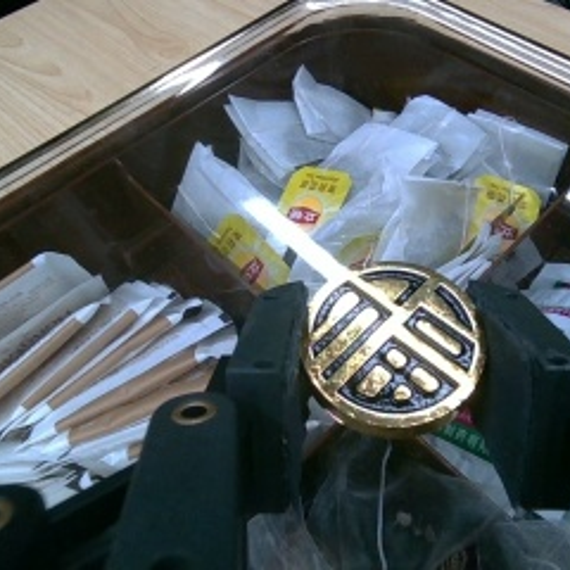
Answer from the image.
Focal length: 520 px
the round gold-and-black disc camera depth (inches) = 3.4
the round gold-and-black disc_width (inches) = 1.2
